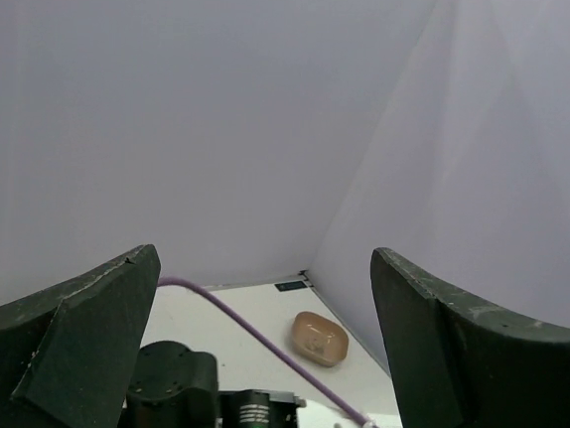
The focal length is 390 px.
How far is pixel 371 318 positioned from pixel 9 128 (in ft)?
3.018

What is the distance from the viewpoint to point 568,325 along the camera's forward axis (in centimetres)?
72.8

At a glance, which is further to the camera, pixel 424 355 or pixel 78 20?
pixel 78 20

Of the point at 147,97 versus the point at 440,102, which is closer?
the point at 147,97

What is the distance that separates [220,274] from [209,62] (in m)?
0.564

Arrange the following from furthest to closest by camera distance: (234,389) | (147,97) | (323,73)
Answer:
(323,73) > (234,389) > (147,97)

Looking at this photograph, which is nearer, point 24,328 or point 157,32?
point 24,328

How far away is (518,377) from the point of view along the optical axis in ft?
0.193

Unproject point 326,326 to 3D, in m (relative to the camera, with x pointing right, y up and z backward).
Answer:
(0.106, -0.290, -1.013)

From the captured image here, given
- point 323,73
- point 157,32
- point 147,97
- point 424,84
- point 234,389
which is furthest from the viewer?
point 424,84

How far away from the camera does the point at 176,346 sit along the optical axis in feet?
1.028

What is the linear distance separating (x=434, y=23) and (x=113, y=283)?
102.8 centimetres

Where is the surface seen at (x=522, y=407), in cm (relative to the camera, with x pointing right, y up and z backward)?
(3.7, -3.0, -6.1)

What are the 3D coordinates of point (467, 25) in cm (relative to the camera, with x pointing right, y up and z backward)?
(40.5, 42.0, -86.5)

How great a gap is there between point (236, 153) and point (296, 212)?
0.286 metres

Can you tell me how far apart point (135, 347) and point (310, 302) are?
101.1 centimetres

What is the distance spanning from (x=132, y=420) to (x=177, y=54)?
0.587m

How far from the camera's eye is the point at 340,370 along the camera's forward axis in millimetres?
916

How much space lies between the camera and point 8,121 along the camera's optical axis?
1.936 feet

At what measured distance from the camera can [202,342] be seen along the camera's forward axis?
844 mm

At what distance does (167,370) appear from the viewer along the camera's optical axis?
29.1cm

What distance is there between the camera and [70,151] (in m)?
0.666

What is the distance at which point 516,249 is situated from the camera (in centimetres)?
79.4
